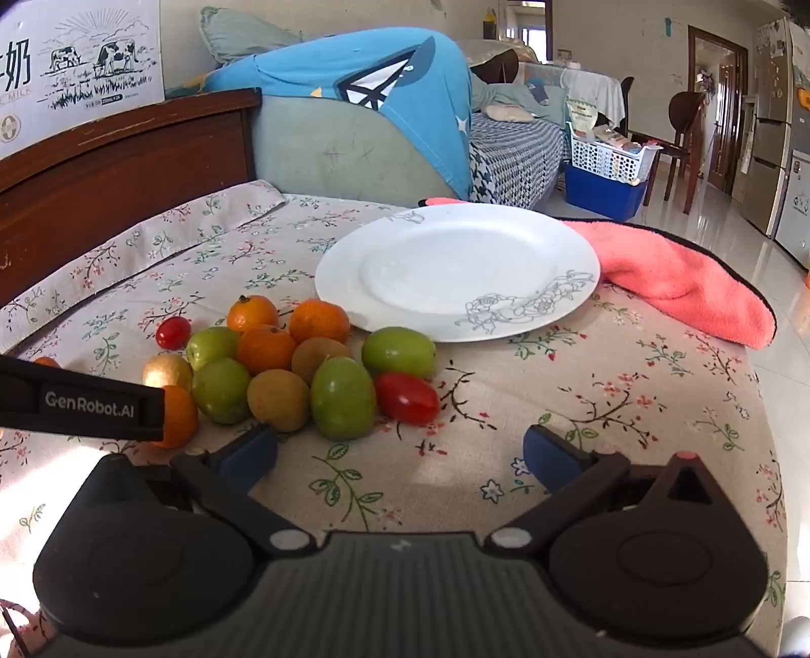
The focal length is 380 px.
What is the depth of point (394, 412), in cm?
16.0
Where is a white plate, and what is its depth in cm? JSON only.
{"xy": [459, 273], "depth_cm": 26.8}
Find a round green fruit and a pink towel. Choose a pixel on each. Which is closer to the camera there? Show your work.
Round green fruit: pixel (341, 394), depth ≈ 14.5 cm
Pink towel: pixel (679, 277), depth ≈ 23.3 cm
Depths: 14.5 < 23.3
Answer: round green fruit
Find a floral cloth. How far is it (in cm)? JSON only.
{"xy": [620, 375], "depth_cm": 18.9}
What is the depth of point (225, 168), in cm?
45.2
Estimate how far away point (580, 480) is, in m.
0.073
